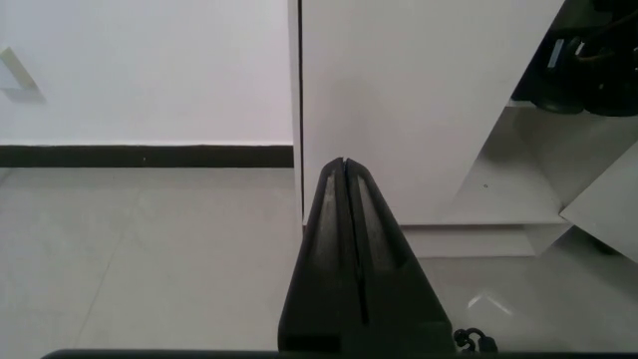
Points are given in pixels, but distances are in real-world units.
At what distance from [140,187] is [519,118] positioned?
0.916 m

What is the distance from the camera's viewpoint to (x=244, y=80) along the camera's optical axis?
67.2 cm

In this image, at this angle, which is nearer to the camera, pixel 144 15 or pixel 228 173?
pixel 144 15

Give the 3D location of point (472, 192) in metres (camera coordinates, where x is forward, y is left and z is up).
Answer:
(0.648, -0.313, -0.020)

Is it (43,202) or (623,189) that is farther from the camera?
(43,202)

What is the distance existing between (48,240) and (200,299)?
1.251 feet

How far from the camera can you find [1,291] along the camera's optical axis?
634 millimetres

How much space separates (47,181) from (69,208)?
118 mm

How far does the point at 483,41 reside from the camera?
13.44 inches

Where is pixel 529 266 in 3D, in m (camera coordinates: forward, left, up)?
(0.723, -0.484, -0.190)

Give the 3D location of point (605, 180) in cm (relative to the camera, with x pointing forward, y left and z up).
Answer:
(54.1, -49.3, 0.3)

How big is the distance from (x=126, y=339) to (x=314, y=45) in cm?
60.5

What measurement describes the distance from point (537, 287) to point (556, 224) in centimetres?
14.4

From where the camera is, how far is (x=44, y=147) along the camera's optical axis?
77.0cm

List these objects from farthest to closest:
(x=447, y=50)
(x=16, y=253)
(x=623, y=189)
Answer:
(x=16, y=253), (x=623, y=189), (x=447, y=50)

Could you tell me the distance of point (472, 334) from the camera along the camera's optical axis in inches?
24.69

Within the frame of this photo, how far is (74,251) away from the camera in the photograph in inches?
27.06

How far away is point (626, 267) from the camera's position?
0.722 metres

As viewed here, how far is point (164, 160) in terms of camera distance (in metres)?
0.799

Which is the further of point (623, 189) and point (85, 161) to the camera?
point (85, 161)

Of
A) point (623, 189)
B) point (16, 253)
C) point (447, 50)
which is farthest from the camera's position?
point (16, 253)

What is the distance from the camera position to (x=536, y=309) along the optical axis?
663mm

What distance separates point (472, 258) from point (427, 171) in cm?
35.7
